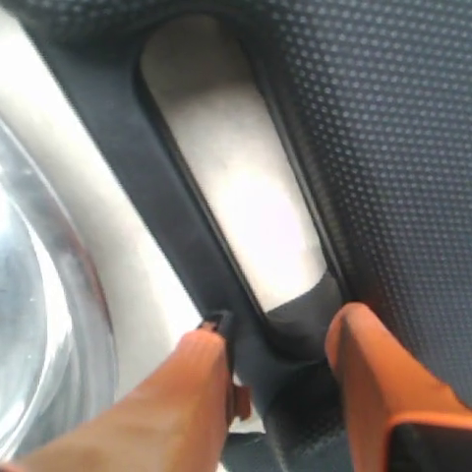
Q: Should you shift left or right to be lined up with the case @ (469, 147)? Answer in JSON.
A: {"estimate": "right"}
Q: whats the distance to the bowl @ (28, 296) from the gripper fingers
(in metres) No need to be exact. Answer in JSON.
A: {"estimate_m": 0.08}
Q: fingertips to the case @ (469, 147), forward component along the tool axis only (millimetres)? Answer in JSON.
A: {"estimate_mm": 17}
